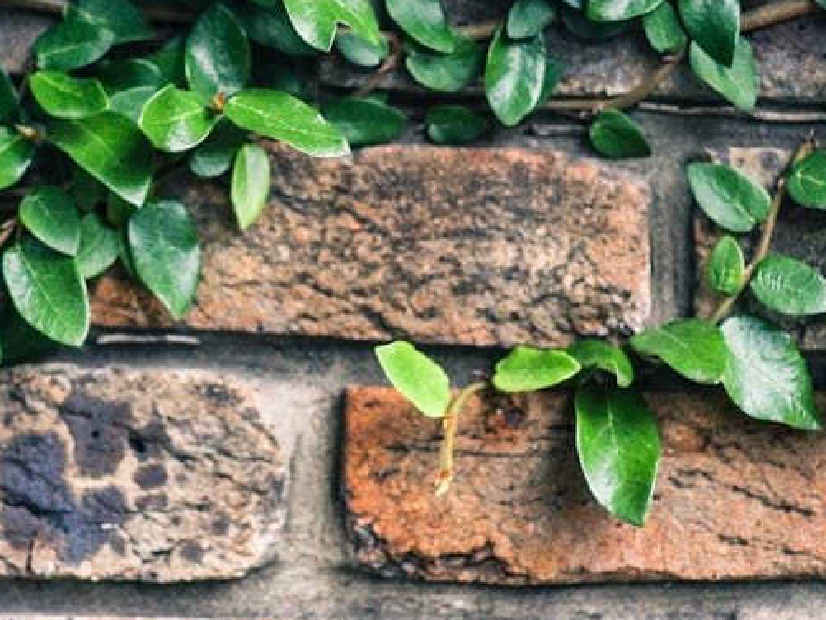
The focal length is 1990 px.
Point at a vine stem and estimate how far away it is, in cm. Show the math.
Location: (764, 230)
Endpoints: (716, 322), (807, 140)
Apparent size = √((807 − 716)² + (322 − 140)²) = 203 px
Real size ≈ 6.9 cm
Distance from the camera = focal length × real size / apparent size = 1990 × 6.9 / 203 = 67.6 cm
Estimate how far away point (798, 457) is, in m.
0.675
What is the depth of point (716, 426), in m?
0.674
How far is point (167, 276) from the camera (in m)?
0.655
